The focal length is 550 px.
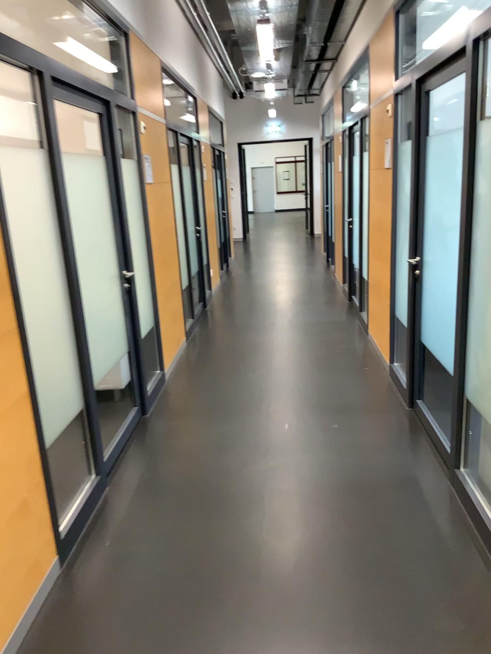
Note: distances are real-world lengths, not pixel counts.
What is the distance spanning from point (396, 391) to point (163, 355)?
189cm

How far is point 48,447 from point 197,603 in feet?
2.82

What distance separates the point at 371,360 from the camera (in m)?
4.55

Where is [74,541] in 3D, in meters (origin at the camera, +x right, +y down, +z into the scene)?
(-0.77, 1.00, 2.46)

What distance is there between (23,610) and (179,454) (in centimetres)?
131

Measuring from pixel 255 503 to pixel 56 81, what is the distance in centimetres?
223

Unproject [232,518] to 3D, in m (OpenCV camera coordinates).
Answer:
(-0.06, 0.94, 2.59)

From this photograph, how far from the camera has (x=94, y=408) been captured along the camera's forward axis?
9.49ft

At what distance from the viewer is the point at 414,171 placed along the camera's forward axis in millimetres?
3258

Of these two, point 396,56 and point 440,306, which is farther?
point 396,56

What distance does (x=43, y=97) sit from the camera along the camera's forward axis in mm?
2412

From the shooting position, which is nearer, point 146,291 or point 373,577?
point 373,577

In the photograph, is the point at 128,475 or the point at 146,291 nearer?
the point at 128,475

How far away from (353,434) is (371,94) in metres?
2.69

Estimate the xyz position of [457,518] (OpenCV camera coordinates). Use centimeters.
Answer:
(97, 90, 248)

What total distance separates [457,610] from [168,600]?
3.54 feet

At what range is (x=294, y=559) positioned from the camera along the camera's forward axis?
90.4 inches

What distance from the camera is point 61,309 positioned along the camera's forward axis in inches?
98.3

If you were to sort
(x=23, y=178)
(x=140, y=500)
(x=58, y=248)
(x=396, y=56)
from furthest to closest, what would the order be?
(x=396, y=56) → (x=140, y=500) → (x=58, y=248) → (x=23, y=178)

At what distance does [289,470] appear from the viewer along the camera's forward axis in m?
2.98

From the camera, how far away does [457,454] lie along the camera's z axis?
2564 mm

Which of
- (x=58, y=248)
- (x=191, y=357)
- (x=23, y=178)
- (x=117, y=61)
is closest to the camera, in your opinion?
(x=23, y=178)

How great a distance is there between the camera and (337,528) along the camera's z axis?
2475 mm
